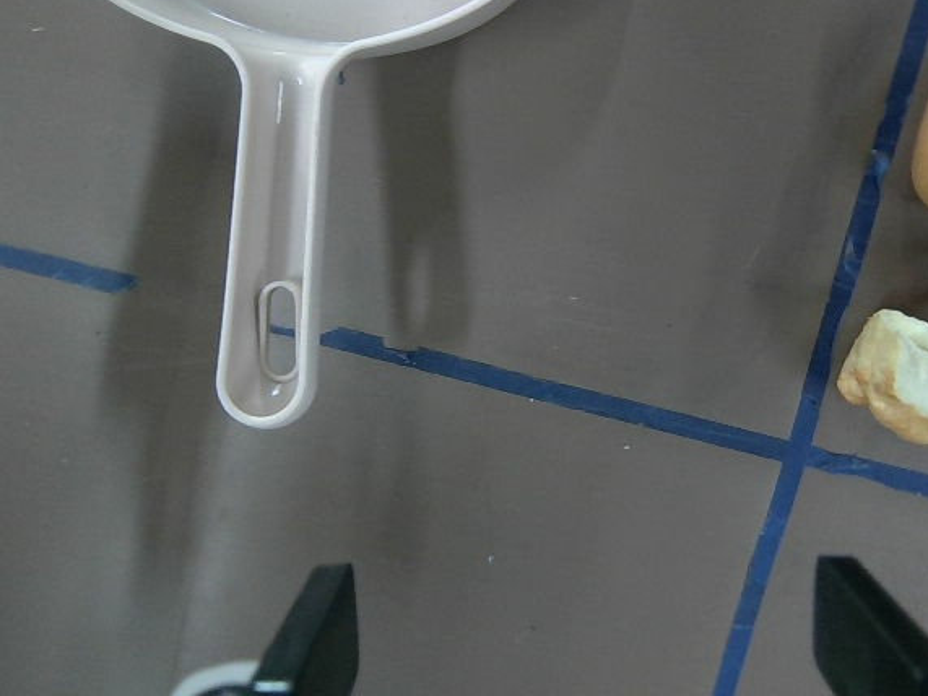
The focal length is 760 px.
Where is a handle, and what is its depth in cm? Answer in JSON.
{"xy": [280, 119], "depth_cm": 24.7}
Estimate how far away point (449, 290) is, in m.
0.330
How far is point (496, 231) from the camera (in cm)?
32.6
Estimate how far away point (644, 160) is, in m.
0.321
